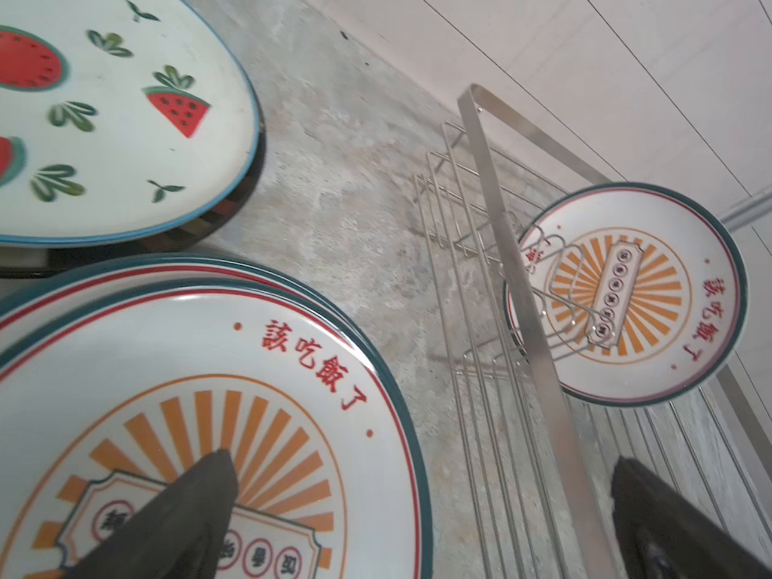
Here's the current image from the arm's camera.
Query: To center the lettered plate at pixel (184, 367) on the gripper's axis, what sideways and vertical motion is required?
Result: 10.0 centimeters to the left / 3.3 centimeters down
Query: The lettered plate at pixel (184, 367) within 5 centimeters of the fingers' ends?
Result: no
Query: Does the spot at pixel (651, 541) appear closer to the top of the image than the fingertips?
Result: no
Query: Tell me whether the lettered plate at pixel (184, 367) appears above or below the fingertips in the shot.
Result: above
